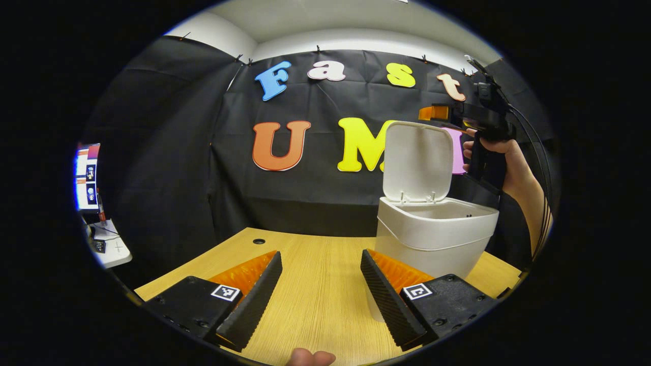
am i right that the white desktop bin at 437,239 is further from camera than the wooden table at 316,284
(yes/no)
No.

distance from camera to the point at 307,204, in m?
Approximately 0.731 meters.

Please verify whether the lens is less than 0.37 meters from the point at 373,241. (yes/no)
No.

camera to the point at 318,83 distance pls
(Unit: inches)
Approximately 27.9 inches.

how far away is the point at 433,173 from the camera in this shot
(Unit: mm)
Approximately 313 millimeters.

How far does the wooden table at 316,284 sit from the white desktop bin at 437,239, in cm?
Approximately 31.0 centimeters.

